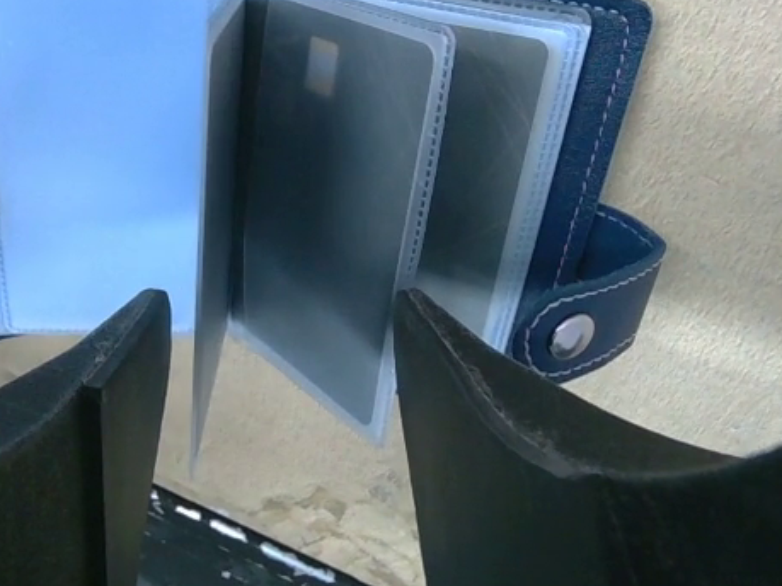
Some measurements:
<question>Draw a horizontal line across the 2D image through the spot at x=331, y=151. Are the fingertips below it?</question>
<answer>yes</answer>
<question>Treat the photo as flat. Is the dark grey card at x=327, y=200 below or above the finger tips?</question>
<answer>above</answer>
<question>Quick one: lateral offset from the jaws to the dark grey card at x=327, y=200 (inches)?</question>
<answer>0.4 inches right</answer>
